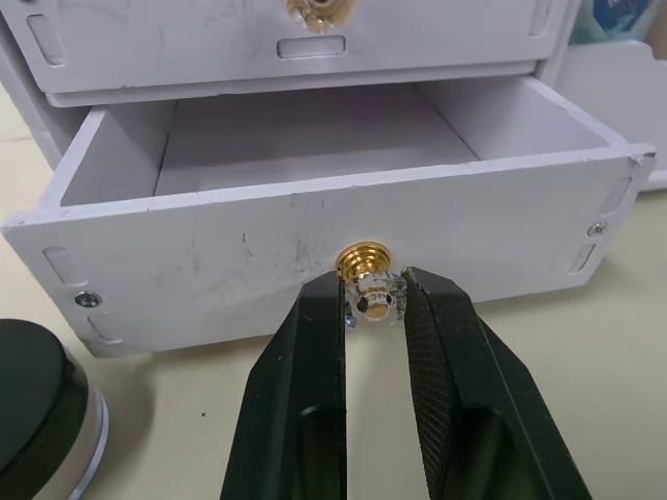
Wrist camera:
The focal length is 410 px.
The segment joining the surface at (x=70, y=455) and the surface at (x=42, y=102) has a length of 9.8 cm.
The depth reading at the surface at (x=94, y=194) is 10.6 cm.
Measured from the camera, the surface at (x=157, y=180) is 16.0 cm away.
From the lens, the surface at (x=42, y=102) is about 11.9 cm away.
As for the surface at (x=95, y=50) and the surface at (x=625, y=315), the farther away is the surface at (x=625, y=315).
